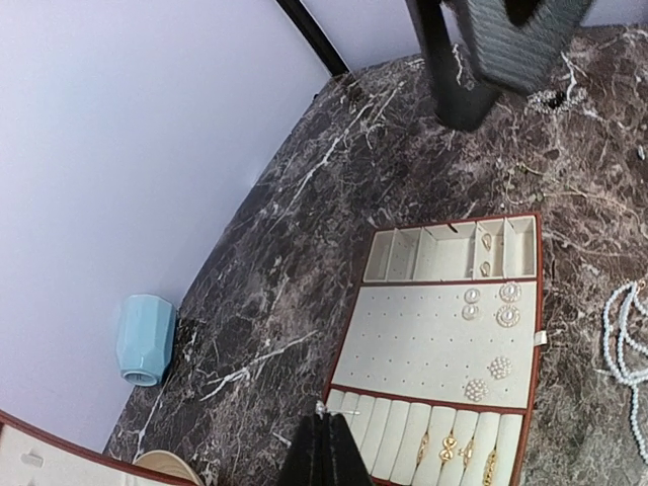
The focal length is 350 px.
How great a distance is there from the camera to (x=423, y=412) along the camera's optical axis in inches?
7.95

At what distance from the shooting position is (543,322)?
20.7 cm

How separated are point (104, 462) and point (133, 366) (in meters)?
0.208

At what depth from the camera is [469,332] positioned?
0.712 feet

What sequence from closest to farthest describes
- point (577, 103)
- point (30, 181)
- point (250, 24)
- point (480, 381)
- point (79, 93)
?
point (480, 381)
point (577, 103)
point (30, 181)
point (79, 93)
point (250, 24)

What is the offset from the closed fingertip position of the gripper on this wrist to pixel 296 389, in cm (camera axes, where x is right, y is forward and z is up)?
(-2.0, 20.7, -7.9)

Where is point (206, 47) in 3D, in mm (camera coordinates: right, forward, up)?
(-195, 529, 350)

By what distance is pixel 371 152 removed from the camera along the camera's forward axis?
17.66 inches

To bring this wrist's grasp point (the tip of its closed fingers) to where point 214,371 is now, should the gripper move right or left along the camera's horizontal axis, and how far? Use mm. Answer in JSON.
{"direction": "left", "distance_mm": 121}

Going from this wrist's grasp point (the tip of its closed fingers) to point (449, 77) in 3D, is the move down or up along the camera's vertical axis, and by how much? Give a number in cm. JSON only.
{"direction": "up", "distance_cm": 11.2}

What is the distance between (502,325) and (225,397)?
28.5cm

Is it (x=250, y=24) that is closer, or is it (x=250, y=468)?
(x=250, y=468)

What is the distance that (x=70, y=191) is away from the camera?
40.6cm

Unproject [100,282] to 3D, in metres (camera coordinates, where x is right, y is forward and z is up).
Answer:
(-0.319, 0.446, -0.057)

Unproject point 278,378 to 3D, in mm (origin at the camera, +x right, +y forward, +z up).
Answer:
(-36, 320, -130)

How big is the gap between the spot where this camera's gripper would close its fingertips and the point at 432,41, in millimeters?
132

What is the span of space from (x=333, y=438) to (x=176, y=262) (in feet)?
1.672

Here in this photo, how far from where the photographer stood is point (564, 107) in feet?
0.952

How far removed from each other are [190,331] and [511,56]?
1.562 feet

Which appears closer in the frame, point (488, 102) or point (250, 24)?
point (488, 102)

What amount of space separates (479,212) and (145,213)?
457 millimetres

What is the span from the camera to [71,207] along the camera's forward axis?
0.408 metres

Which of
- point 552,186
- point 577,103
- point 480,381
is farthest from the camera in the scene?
point 577,103

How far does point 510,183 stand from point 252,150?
46.0 centimetres

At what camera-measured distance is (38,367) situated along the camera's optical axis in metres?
0.375

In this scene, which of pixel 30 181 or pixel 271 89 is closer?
pixel 30 181

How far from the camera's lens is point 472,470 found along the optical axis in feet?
0.531
